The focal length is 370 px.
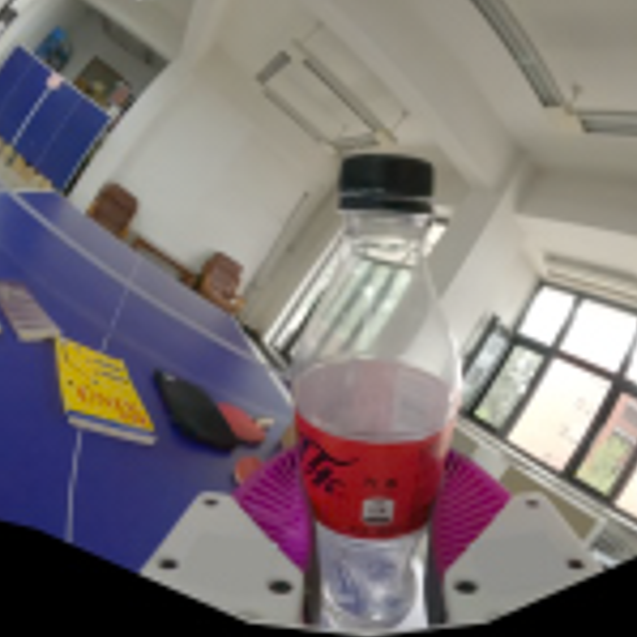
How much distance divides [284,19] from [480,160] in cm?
286.8

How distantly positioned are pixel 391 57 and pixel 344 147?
2.562 m

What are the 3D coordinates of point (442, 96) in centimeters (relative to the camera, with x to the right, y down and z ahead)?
(102.1, -192.6, 269.3)

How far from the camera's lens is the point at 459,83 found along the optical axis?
271.8 centimetres

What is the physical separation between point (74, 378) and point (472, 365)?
388.3 cm

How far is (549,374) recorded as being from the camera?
11.848 feet

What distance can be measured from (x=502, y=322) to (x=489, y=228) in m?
1.288

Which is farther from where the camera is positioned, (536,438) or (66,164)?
(66,164)

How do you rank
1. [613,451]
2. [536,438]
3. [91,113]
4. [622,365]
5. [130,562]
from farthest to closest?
[91,113] > [536,438] > [622,365] > [613,451] > [130,562]

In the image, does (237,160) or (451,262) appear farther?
(237,160)

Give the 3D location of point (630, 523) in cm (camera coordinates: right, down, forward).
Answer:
(279.1, 203.0, 209.7)

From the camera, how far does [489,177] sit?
3.202 m

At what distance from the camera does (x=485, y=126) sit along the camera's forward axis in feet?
9.812

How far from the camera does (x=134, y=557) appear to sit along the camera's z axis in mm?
350

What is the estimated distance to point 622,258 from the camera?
257.4cm

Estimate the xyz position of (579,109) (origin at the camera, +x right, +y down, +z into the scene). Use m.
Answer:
(2.141, -1.767, 2.192)

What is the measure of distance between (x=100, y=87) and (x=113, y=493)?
854.3 cm

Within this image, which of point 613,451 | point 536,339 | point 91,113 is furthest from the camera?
point 91,113

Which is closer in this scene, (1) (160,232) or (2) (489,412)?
(2) (489,412)

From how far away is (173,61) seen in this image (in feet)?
14.607

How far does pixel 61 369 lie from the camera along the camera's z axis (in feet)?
1.926

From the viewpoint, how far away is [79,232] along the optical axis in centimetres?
155.0

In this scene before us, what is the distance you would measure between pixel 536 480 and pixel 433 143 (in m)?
4.067
